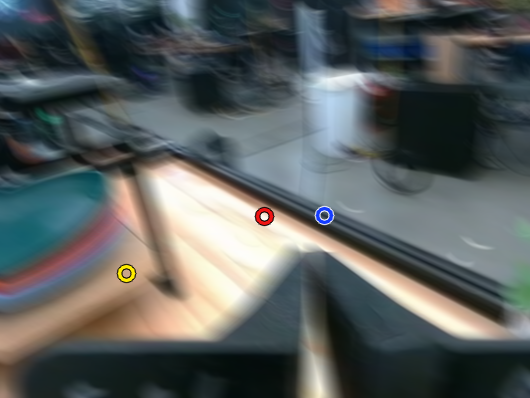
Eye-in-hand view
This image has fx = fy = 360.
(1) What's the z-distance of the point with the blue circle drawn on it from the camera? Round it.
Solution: 47 centimeters.
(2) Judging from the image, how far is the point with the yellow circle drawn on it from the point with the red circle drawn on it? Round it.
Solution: 21 centimeters.
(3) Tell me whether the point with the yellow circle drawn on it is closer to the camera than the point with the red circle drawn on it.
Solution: Yes.
